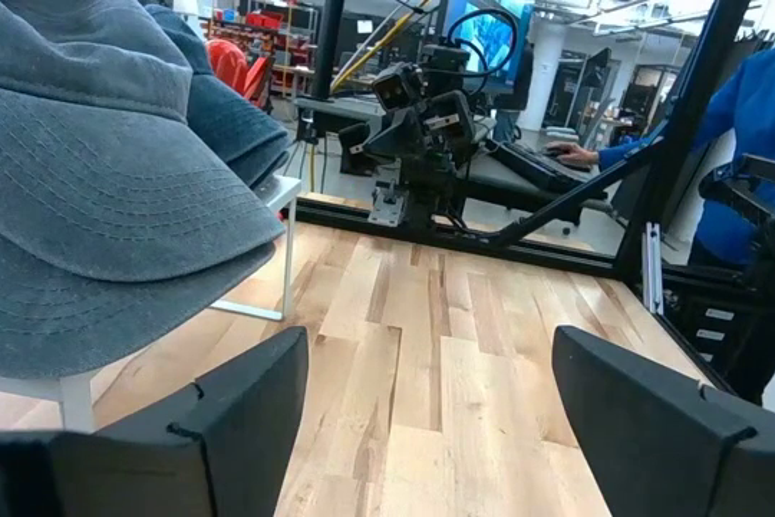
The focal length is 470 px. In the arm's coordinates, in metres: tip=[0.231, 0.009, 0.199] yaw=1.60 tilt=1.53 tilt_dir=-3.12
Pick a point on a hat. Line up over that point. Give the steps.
Hat: pixel (101, 229)
Spot straight below the gripper: below the image
Error right in the image ≈ -0.122 m
Error up in the image ≈ 0.077 m
Image right, in the arm's axes = (cos(yaw), sin(yaw)) = (cos(1.60), sin(1.60)) = (-0.029, 1.000)
Image up, in the arm's axes = (-sin(yaw), cos(yaw)) = (-1.000, -0.029)
Move = error right × image right + error up × image up = -0.122 × (-0.029, 1.000) + 0.077 × (-1.000, -0.029) = (-0.073, -0.124) m
New position = tip + move = (0.231, 0.009) + (-0.073, -0.124) = (0.158, -0.115) m
Length of the move = √((-0.073)² + (-0.124)²) = 0.144 m
Already lined up (within 0.02 m)? 0.144 ≥ 0.02, so no
